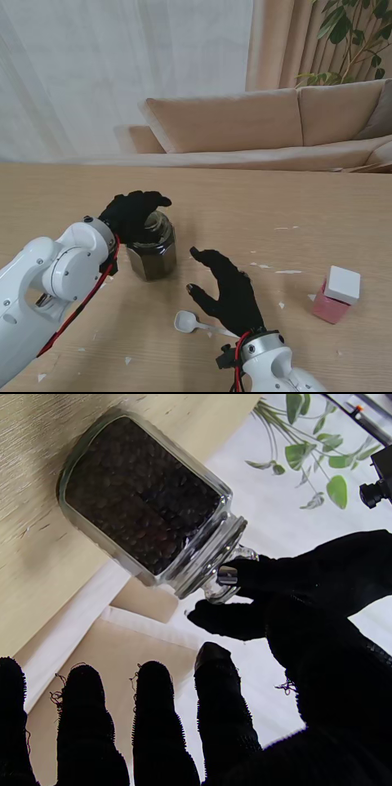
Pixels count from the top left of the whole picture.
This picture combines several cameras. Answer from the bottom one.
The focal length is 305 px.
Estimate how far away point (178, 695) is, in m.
0.564
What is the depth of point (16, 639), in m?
0.476
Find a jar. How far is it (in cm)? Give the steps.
Position in the image: (144, 493)
Edge pixels: (75, 444), (220, 563)
Apparent size = sqrt((220 - 75)^2 + (563 - 444)^2) = 188 px
Physical size ≈ 15.0 cm
Depth = focal length * physical size / apparent size = 305 * 15.0 / 188 = 24.3 cm
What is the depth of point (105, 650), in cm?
57.6
